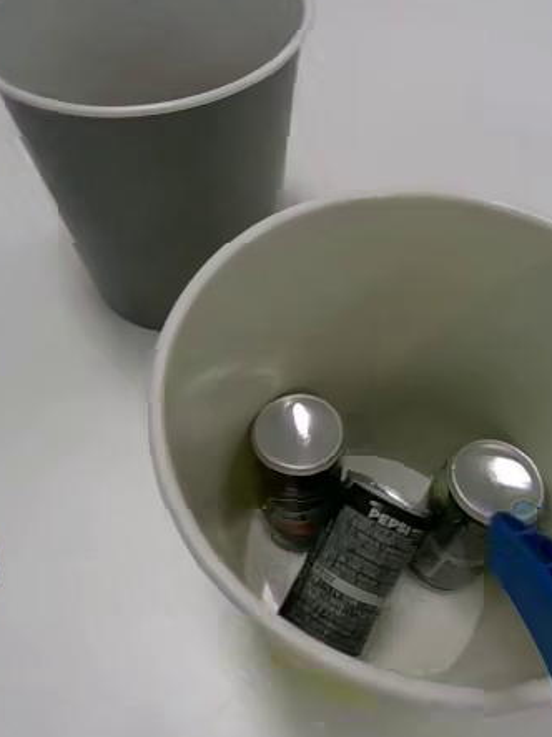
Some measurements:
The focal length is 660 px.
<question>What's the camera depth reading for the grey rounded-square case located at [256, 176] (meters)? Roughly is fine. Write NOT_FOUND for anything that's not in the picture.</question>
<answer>NOT_FOUND</answer>
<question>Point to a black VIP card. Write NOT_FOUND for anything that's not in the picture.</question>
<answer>NOT_FOUND</answer>
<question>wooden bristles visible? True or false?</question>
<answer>false</answer>
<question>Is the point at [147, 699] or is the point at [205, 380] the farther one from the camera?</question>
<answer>the point at [147, 699]</answer>
